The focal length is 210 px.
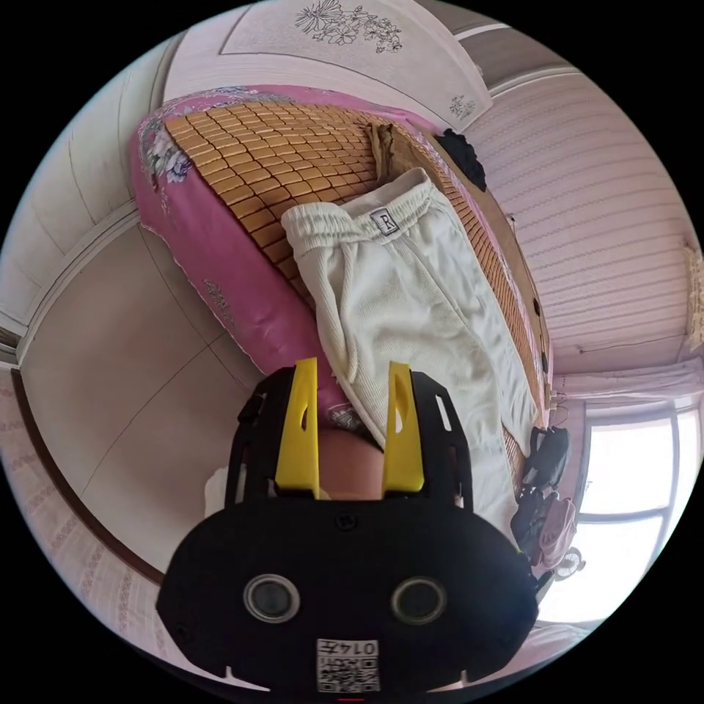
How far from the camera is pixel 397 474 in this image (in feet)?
0.207

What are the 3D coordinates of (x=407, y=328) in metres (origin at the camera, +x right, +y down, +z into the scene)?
(0.068, -0.039, 0.252)

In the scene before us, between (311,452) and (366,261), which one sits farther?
(366,261)

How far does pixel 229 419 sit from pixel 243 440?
2.039 ft

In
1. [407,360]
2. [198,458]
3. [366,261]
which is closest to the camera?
[366,261]

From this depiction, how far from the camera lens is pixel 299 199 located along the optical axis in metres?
0.210

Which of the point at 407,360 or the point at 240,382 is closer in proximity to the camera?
the point at 407,360

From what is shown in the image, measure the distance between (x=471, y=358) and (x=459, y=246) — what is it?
0.830ft

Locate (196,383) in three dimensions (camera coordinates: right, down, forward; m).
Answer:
(-0.480, 0.074, 0.516)

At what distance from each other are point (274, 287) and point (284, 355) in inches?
2.96

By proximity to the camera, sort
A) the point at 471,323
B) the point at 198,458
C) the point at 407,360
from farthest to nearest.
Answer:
the point at 198,458, the point at 471,323, the point at 407,360

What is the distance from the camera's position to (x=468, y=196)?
0.643m

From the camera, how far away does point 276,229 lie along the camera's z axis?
192 mm

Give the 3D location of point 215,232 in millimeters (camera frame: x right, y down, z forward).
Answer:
(-155, -143, 173)

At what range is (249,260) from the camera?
0.185m

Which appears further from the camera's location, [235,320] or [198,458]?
[198,458]

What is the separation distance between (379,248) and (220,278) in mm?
198

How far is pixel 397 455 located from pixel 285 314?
183mm

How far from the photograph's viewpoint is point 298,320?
21.1 centimetres

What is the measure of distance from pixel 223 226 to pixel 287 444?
234 mm

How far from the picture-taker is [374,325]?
0.220 m

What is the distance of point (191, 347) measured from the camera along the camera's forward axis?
515 millimetres

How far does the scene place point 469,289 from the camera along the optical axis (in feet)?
1.294
